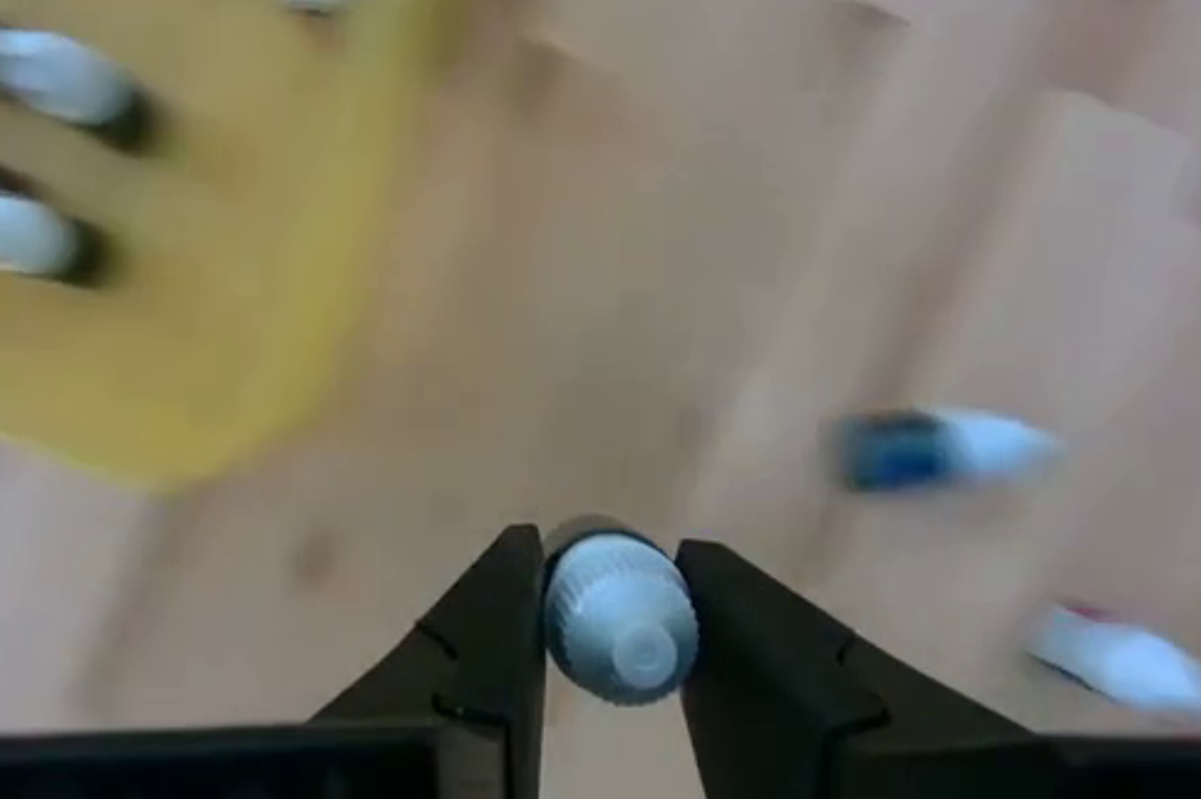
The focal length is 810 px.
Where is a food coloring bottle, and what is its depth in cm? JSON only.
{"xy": [616, 611], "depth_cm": 8.4}
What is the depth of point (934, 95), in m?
0.21
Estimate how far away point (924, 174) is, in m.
0.21
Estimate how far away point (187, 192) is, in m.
0.23
